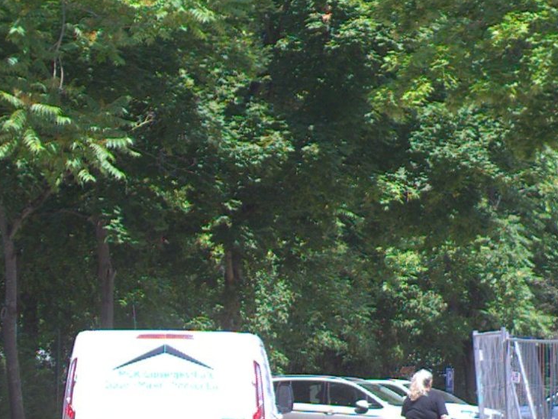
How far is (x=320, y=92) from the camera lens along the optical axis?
1790 inches

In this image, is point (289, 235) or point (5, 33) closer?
point (5, 33)

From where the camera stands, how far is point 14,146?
1379 inches

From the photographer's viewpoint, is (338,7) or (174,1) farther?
(338,7)

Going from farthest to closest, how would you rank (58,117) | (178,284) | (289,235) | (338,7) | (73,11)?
(178,284), (289,235), (338,7), (73,11), (58,117)

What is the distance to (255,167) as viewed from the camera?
39.5 meters

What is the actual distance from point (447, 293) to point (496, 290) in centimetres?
706

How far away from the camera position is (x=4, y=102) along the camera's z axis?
34231 millimetres

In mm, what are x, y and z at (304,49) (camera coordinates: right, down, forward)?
(399, -2403, 39596)

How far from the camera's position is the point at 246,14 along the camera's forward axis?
3294cm

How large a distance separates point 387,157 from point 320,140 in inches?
91.5

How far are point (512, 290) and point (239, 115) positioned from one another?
26.4 metres

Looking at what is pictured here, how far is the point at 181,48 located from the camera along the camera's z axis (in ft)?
111

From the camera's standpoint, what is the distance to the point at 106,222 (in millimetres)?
40689

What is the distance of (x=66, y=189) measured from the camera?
117 ft

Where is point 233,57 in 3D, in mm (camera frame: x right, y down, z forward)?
(-603, -2030, 35471)

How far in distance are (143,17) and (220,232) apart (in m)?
13.5

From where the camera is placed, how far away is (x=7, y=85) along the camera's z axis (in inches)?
1244

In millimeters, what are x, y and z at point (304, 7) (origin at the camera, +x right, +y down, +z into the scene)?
(398, -3067, 40075)

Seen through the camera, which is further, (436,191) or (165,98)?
(436,191)

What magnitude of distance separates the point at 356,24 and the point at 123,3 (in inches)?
407

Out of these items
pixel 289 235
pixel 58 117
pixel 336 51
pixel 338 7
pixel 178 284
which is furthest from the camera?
pixel 178 284

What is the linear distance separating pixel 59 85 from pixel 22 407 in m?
7.81
